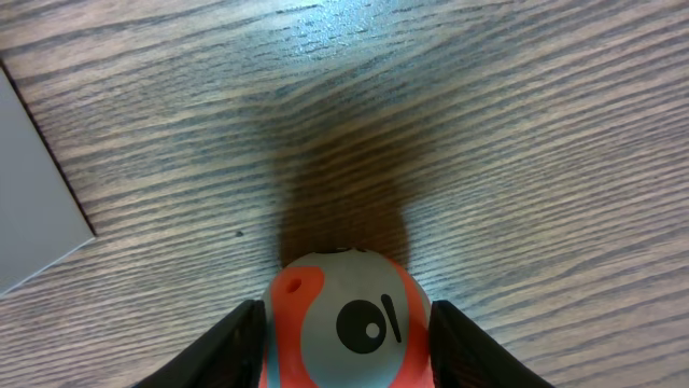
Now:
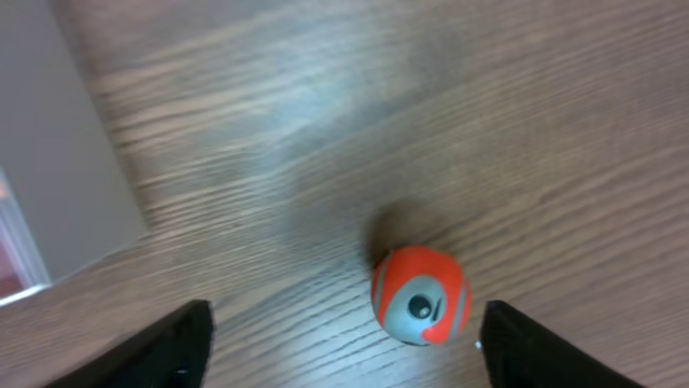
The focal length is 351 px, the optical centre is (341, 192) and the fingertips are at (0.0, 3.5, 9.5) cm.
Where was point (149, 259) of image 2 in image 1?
[96, 279]
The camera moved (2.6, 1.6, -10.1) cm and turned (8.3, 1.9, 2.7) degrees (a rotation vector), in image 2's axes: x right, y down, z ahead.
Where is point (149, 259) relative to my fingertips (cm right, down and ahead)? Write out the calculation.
Same point in image 1: (96, 279)
Lens distortion: small
With the camera's turn undone = (96, 279) rotated by (-8.3, -1.9, -2.7) degrees = (71, 351)
Shift in y = 351 - 259 = 92 px
Pixels from centre = 351 - 192 = 159 px
Depth = (focal length * move down - pixels from centre * move ahead) / shift = (351 * 1.6 - 159 * (-10.1)) / 92 = (561.6 - (-1605.9)) / 92 = 2167.5 / 92 = 23.6 cm
Right of the camera ~ -13.1 cm
Down from the camera ~ 4.5 cm
Offset = (right, down, depth) - fingertips = (-13.1, 4.5, 23.6) - (0.0, 3.5, 9.5) = (-13.1, 1.0, 14.1) cm
Between the fingers? no
